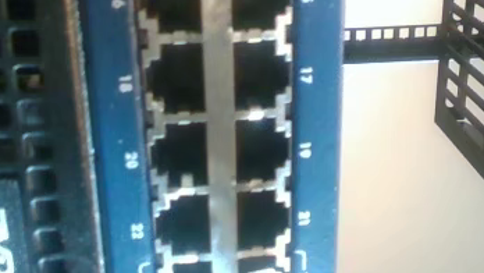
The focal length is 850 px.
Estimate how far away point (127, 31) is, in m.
0.14
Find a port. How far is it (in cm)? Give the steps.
Position in the image: (263, 148)
Edges: (262, 120), (262, 178)
Size in pixels = 178 - 120 = 58 px
Physical size: about 1.1 cm
Depth = focal length * physical size / size in pixels = 850 * 1.1 / 58 = 16.1 cm
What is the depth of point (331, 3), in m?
0.14
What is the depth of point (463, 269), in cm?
448.5
